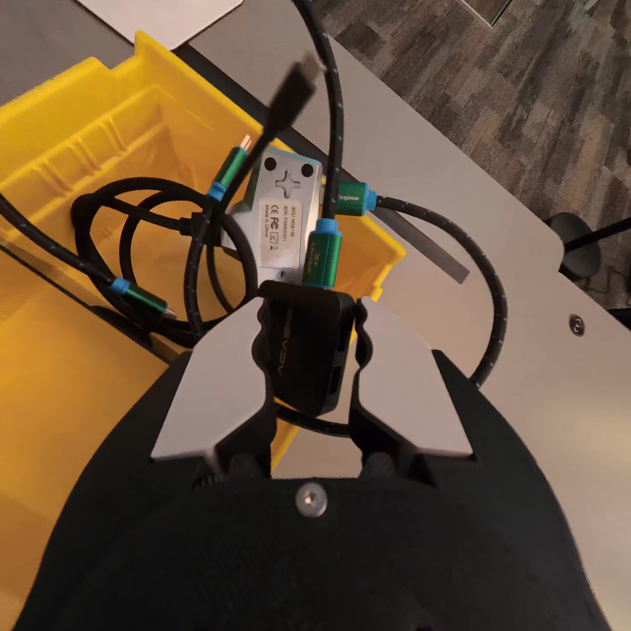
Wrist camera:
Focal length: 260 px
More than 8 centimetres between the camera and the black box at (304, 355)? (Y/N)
Y
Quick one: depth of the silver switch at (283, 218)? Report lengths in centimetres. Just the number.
16.4
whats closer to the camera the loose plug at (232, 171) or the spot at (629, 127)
loose plug at (232, 171)
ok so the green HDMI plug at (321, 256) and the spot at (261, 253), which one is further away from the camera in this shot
spot at (261, 253)
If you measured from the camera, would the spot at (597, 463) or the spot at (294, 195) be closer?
spot at (294, 195)
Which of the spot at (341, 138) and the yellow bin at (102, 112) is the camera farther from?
yellow bin at (102, 112)
